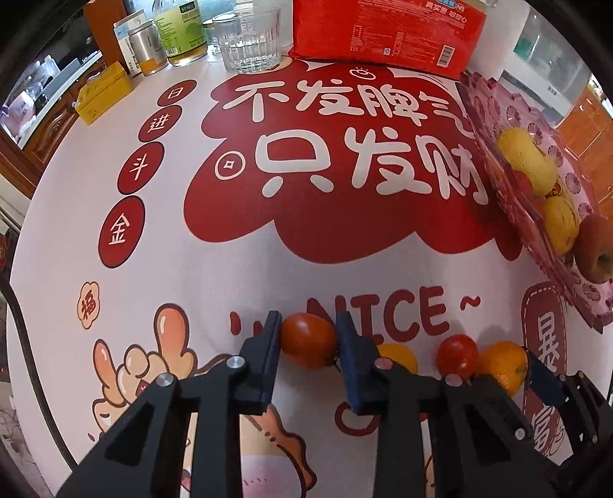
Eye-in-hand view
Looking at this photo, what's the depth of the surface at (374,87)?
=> 20.7 centimetres.
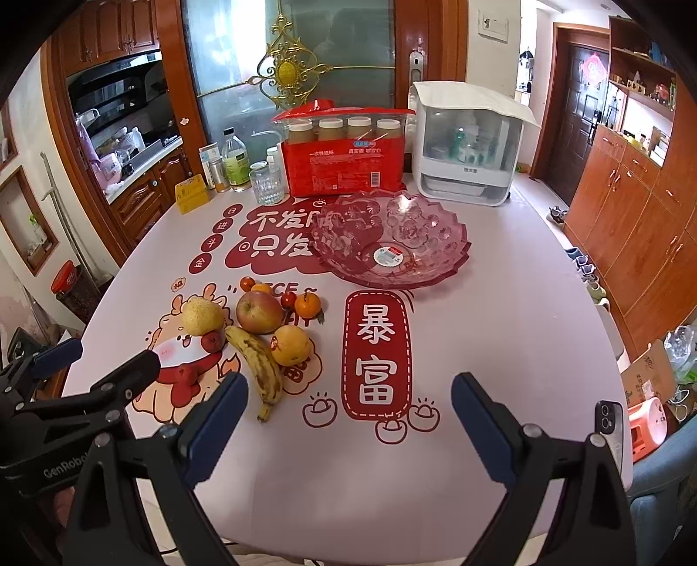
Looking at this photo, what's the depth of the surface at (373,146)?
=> 52.5 centimetres.
